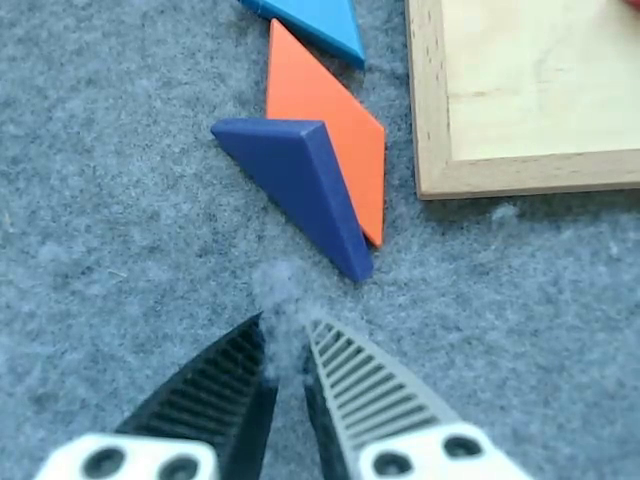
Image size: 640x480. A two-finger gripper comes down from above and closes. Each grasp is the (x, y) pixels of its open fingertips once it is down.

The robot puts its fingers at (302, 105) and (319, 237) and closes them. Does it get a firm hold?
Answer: No

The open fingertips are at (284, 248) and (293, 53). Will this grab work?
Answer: No

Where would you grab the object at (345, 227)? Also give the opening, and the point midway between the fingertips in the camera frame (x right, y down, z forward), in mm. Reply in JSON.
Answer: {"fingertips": [[260, 216], [359, 125]], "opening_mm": 37, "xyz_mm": [-2, -19, 124]}

